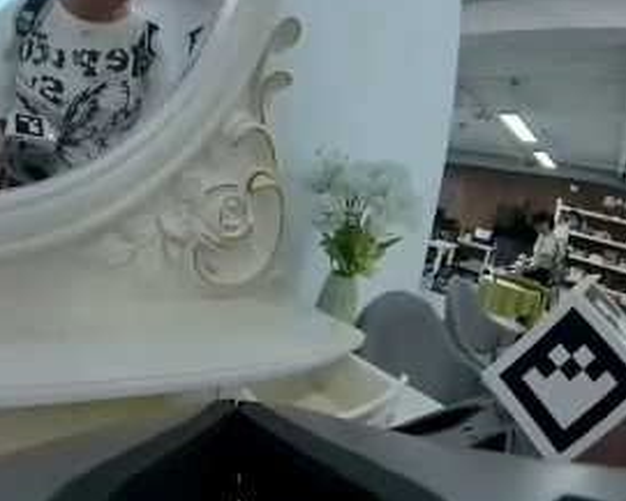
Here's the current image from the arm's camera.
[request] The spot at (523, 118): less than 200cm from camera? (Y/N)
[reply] N
